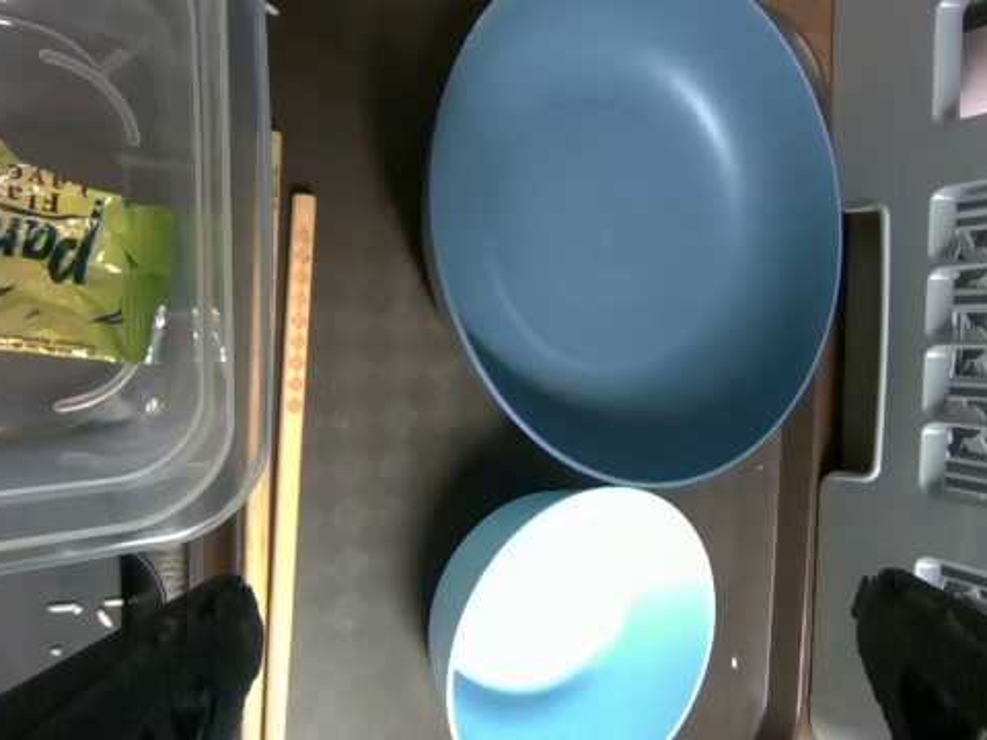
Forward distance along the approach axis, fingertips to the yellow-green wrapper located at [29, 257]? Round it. ~0.09 m
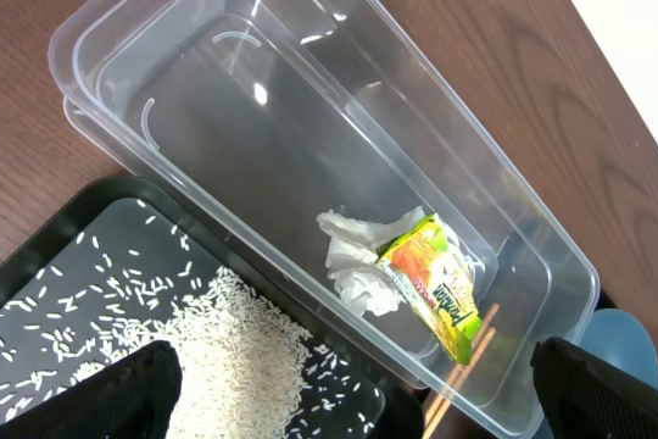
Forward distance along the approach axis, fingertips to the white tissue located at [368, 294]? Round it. ~0.15 m
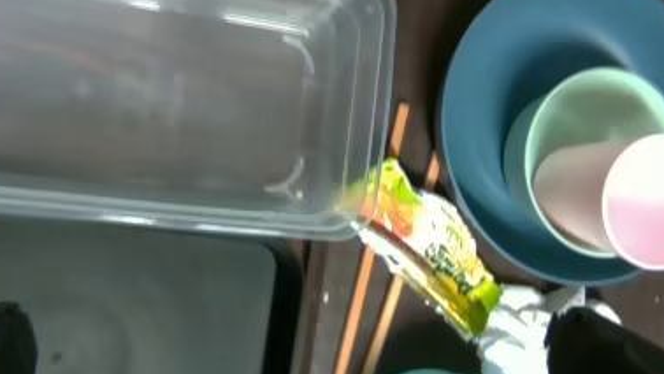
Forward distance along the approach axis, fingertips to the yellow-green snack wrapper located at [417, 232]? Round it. ~0.24 m
